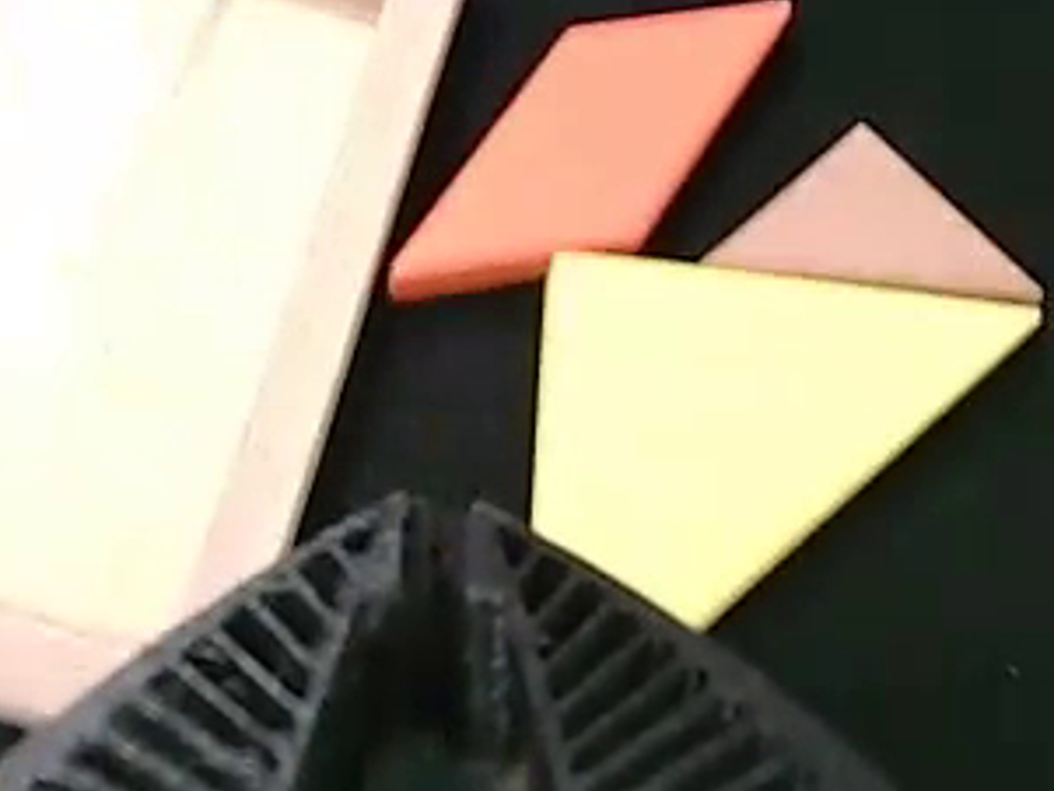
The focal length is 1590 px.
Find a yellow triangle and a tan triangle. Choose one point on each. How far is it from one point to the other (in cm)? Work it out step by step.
Yellow triangle: pixel (716, 407), depth ≈ 21.0 cm
Tan triangle: pixel (856, 215), depth ≈ 22.3 cm
Gap across the image ≈ 3.3 cm
Depth gap = 22.3 − 21.0 = 1.3 cm
Distance = √(gap across the image² + depth gap²) = √(3.3² + 1.3²) = 3.5 cm
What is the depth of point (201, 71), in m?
0.222
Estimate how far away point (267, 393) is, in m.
0.204
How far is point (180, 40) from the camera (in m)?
0.223
